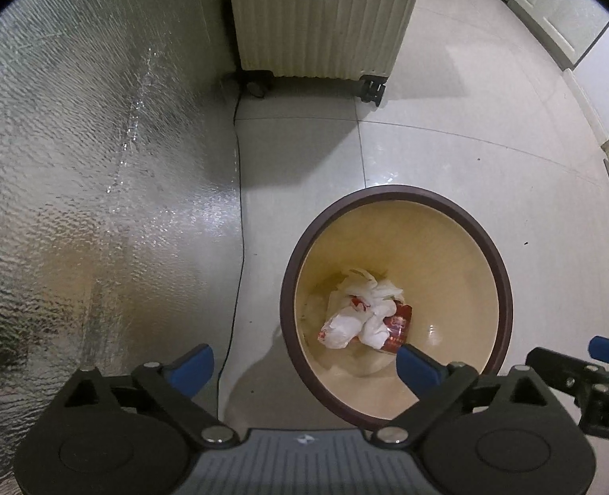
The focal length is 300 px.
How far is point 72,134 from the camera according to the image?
0.393 ft

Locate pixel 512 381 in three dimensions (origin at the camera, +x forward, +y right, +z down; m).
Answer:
(0.073, 0.069, 0.042)

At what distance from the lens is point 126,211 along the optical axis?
0.181 meters

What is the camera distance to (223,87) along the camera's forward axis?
1.615ft

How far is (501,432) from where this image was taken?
4.8 cm

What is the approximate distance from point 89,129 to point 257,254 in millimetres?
416

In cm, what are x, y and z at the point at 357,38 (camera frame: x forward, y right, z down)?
(49.3, 10.7, -43.3)

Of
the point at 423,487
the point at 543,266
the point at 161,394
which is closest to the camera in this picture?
the point at 423,487

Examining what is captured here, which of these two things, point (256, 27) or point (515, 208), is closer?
point (256, 27)

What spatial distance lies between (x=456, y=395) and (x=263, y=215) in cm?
51.6

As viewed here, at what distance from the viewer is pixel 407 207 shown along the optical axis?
0.309 metres

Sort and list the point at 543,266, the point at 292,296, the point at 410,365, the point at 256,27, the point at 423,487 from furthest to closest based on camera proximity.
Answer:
the point at 543,266
the point at 256,27
the point at 292,296
the point at 410,365
the point at 423,487

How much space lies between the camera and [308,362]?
0.244m

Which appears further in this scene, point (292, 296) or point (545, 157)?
point (545, 157)

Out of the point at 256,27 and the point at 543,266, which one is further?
the point at 543,266

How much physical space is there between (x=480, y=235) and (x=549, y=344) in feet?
1.659

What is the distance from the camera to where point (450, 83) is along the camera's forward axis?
0.718m

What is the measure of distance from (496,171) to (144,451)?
81.8cm

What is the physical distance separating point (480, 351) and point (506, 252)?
39.7 cm

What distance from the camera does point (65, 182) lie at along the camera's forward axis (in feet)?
0.388

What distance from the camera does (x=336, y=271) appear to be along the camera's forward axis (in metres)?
0.511

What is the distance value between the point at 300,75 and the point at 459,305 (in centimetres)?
57.6

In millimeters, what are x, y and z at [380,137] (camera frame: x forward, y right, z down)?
(630, 171, -253)
